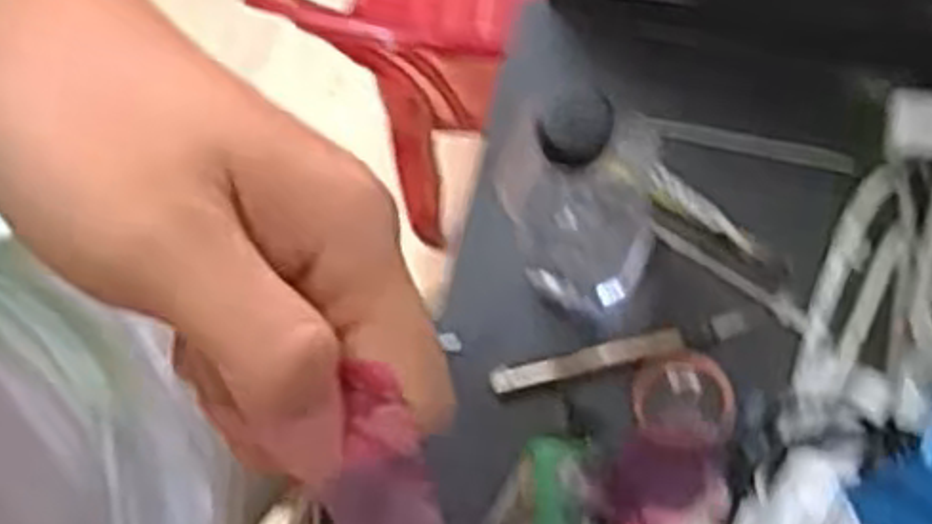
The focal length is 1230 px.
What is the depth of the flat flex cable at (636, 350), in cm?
61.6
